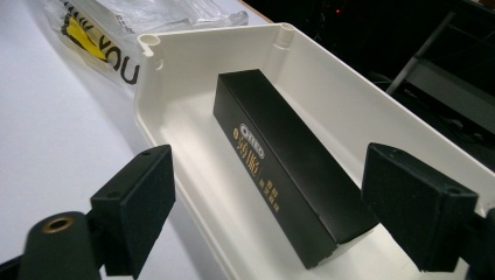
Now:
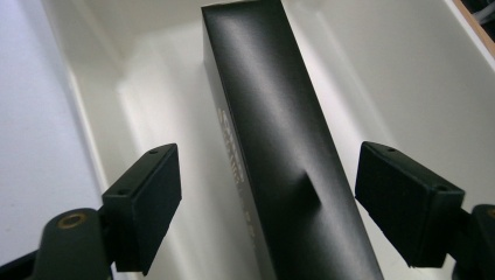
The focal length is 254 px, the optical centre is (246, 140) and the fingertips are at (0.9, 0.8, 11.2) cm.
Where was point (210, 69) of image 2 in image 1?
[222, 112]
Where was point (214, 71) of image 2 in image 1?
[229, 107]
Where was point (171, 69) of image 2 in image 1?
[192, 118]
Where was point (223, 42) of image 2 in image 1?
[237, 88]
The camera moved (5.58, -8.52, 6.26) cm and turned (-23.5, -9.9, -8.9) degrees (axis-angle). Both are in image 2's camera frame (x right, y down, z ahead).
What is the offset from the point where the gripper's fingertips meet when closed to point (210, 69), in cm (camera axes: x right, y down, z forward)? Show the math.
Match in image 1: (222, 112)
Lens distortion: small
Corrected for the turn = (222, 112) rotated by (23.5, 9.9, 8.9) degrees = (281, -6)
Parallax in y = -6 - 69 = -75 px
Pixels from centre = -6 - 140 = -146 px
Depth = (focal length * move down - pixels from centre * move ahead) / parallax = (254 * (-8.52) - (-146) * 6.26) / (-75) = (-2164.08 - (-913.96)) / (-75) = -1250.12 / (-75) = 16.7 cm
Right of the camera = (x - centre x) * depth / focal length = (210 - 246) * 16.7 / 254 = -2.4 cm
Down from the camera = (y - centre y) * depth / focal length = (69 - 140) * 16.7 / 254 = -4.7 cm
From the fingertips = (right, down, depth) - fingertips = (-2.4, -4.7, 16.7) - (0.9, 0.8, 11.2) = (-3.3, -5.5, 5.5) cm
Between the fingers? no
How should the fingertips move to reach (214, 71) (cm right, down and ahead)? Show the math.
Match in image 1: (229, 107)
Lens distortion: small
Corrected for the turn = (229, 107) rotated by (23.5, 9.9, 8.9) degrees = (290, -11)
Parallax in y = -11 - 71 = -82 px
Pixels from centre = -11 - 140 = -151 px
Depth = (focal length * move down - pixels from centre * move ahead) / parallax = (254 * (-8.52) - (-151) * 6.26) / (-82) = (-2164.08 - (-945.26)) / (-82) = -1218.82 / (-82) = 14.9 cm
Right of the camera = (x - centre x) * depth / focal length = (214 - 246) * 14.9 / 254 = -1.9 cm
Down from the camera = (y - centre y) * depth / focal length = (71 - 140) * 14.9 / 254 = -4.0 cm
From the fingertips = (right, down, depth) - fingertips = (-1.9, -4.0, 14.9) - (0.9, 0.8, 11.2) = (-2.8, -4.8, 3.7) cm
Between the fingers? no
